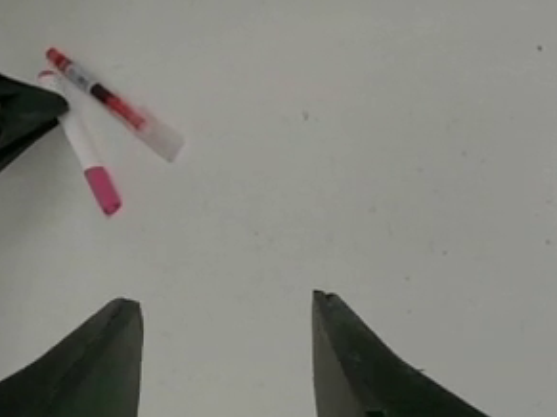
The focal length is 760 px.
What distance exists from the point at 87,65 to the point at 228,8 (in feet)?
0.363

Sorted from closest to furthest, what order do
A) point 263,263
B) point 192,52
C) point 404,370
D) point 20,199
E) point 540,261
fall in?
point 404,370 → point 540,261 → point 263,263 → point 192,52 → point 20,199

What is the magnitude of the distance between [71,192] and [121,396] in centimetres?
36.9

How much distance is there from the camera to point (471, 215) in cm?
34.5

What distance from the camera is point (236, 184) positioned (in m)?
0.413

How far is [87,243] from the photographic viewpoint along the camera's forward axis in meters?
0.457

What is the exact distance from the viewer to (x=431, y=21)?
1.238 ft

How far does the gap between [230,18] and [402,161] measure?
0.476ft

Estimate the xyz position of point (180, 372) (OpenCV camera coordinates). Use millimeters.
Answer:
(-52, 87, 402)

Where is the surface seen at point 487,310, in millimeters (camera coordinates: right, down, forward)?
(90, 44, 331)

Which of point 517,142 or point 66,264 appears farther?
point 66,264

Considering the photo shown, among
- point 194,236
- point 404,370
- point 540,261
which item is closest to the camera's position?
point 404,370

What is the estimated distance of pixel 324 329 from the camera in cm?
11.9

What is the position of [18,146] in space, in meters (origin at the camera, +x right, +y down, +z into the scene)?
(-0.158, -0.038, 0.453)

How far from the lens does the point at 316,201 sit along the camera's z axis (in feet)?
1.265

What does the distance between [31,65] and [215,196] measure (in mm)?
195

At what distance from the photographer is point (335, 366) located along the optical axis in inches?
4.14

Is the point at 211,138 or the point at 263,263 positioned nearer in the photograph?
the point at 263,263

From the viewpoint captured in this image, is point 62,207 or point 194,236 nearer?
point 194,236

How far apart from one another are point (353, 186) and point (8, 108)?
19.8cm

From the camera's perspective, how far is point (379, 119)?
379 millimetres

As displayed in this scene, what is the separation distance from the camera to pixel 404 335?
34.7 centimetres
